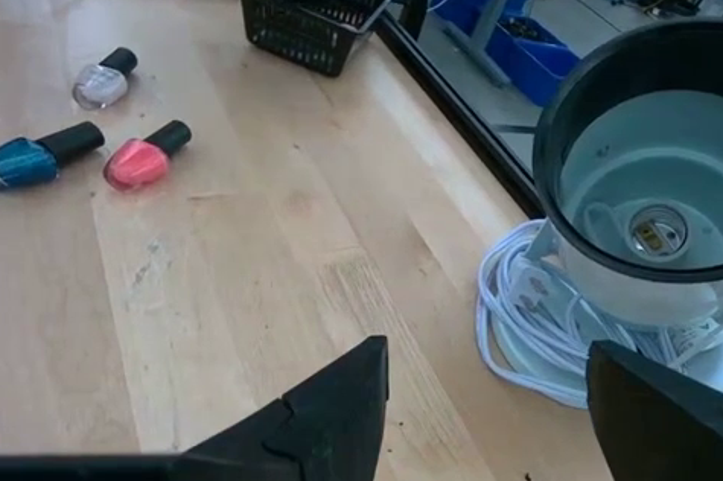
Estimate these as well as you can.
The planar move that aligns the end effector with the blue nail polish bottle is 22.0 cm to the left and 2.1 cm up.
From the end effector fingertips to the dark cap seen at x=70, y=142 it is 27.8 cm.
The axial distance from the jaws to the blue nail polish bottle is 15.4 cm.
The end effector reaches the black slotted basket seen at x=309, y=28 with its fingertips after moving 12.1 cm to the left, 10.6 cm up and 37.5 cm forward.
